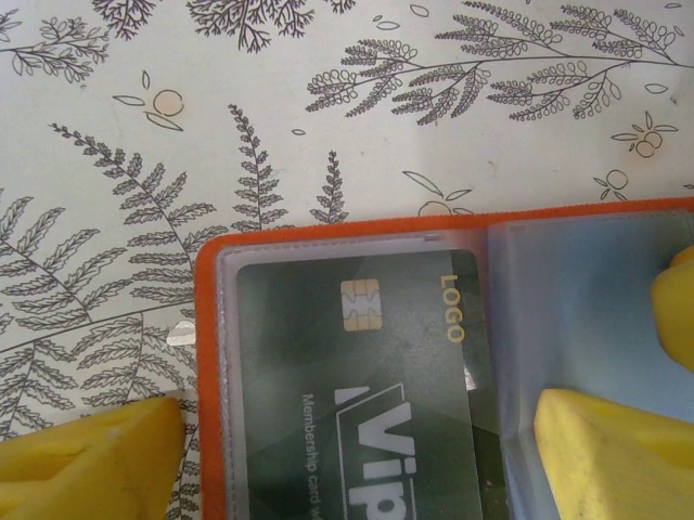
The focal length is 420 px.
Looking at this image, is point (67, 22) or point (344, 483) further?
point (67, 22)

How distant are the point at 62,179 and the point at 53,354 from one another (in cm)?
4.2

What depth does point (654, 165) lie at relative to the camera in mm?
115

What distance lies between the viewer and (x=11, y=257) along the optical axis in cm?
9.8

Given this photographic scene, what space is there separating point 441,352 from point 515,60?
0.275 ft

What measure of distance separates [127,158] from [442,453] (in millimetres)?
101

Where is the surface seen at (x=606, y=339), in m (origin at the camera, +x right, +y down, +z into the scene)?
(0.059, 0.018, 0.096)

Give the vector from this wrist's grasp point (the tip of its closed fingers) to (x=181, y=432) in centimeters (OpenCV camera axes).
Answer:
(-4.0, 0.4, 0.1)

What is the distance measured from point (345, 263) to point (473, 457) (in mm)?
50

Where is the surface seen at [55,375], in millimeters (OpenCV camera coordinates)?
(-68, 26, 96)

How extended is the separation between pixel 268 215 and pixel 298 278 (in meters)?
0.022

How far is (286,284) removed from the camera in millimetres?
92

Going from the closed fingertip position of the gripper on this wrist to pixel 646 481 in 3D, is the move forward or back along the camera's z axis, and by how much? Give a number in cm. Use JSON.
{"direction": "back", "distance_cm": 3.4}

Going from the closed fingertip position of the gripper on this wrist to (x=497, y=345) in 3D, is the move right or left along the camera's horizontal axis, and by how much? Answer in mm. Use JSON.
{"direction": "right", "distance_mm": 31}

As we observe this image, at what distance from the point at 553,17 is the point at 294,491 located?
14.0 centimetres

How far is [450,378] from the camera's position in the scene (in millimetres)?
91

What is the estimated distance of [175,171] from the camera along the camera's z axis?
0.104 meters

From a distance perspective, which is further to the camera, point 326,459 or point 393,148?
point 393,148

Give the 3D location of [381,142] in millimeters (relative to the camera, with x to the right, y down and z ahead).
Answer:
(8, -31, 110)

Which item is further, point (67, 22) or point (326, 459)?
point (67, 22)

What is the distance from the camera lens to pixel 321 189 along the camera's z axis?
0.350ft

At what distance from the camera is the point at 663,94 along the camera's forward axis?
11.9cm

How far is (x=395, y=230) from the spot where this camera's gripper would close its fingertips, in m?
0.043

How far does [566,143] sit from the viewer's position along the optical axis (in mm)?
114

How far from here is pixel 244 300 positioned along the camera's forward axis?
0.091m
